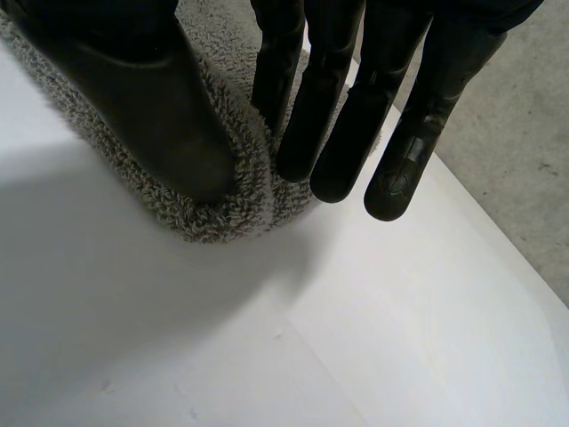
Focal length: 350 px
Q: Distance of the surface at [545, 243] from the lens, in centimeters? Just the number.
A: 56
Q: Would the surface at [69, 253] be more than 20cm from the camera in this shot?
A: no
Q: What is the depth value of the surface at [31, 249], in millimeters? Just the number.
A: 97
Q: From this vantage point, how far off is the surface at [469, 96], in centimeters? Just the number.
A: 56
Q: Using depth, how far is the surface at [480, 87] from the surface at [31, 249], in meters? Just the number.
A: 0.62
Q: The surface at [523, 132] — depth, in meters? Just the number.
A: 0.53
